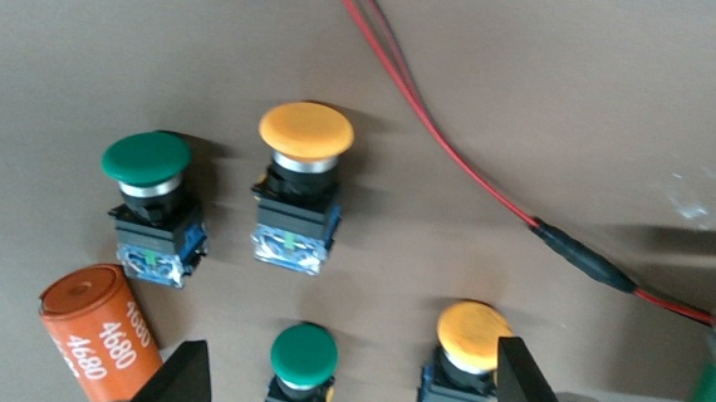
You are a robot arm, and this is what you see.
| the green-capped button at column 147, row 158 left-right relation to gripper | left |
| TCP line-up move for the yellow button at column 303, row 131 (cm) | left 2.5 and up 7.3 |
| the orange cylinder left/right from fingers (cm) | left 15.8 |
| the green-capped button at column 147, row 158 distance along gripper axis (cm) | 7.0 |
| wrist cam up-down from the gripper's centerline to the green-capped button at column 147, row 158 (cm) | up 5.9 |
